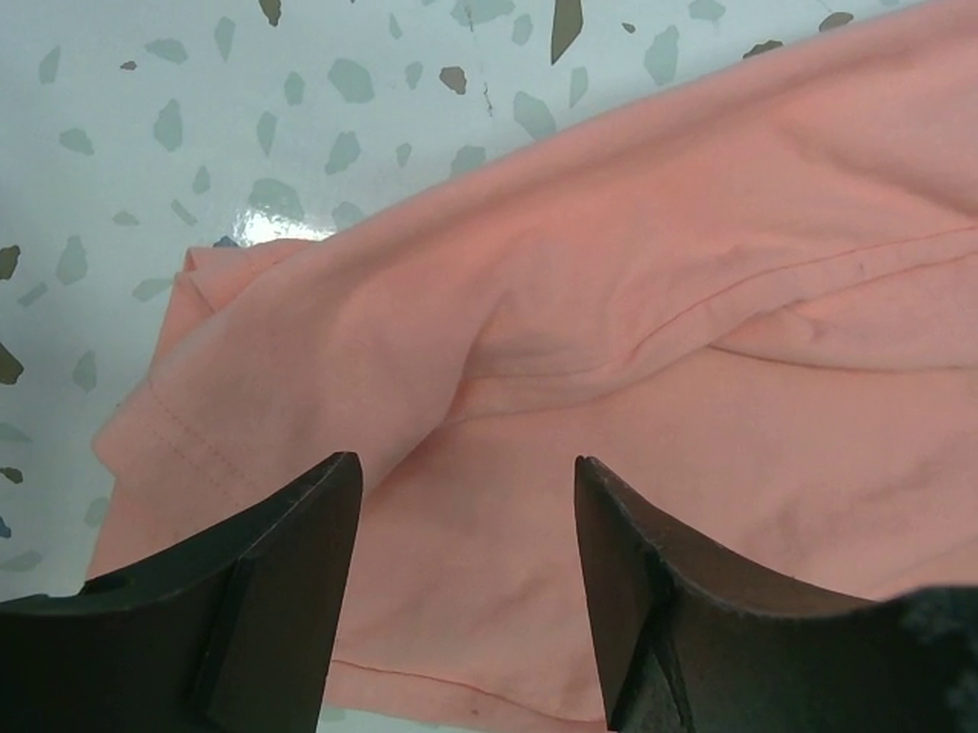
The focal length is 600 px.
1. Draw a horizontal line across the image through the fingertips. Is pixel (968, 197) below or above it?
Above.
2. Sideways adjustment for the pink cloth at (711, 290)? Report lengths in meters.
0.088m to the right.
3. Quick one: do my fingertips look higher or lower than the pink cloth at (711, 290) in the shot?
Lower.
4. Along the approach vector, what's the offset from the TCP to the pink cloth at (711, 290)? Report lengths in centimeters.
9.0cm.
